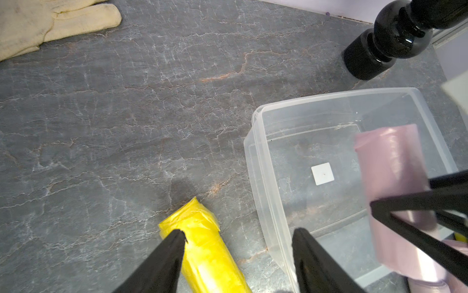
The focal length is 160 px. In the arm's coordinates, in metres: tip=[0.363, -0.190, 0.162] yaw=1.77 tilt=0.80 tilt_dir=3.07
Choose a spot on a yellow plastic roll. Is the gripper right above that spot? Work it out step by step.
Yellow plastic roll: pixel (207, 253)
Where the gripper would land: (211, 216)
Gap right in the image ≈ -0.004 m
Gap up in the image ≈ -0.034 m
Image right, in the arm's axes = (cos(yaw), sin(yaw)) = (cos(1.77), sin(1.77)) = (-0.198, 0.980)
Image up, in the arm's axes = (-sin(yaw), cos(yaw)) = (-0.980, -0.198)
Move = gap right · image right + gap up · image up = -0.004 · (-0.198, 0.980) + (-0.034) · (-0.980, -0.198) = (0.034, 0.003) m
Target = tip + move = (0.363, -0.190) + (0.034, 0.003) = (0.397, -0.187) m
Distance to move = √(0.034² + 0.003²) = 0.034 m
Lined up (within 0.02 m)? 0.034 ≥ 0.02, so no
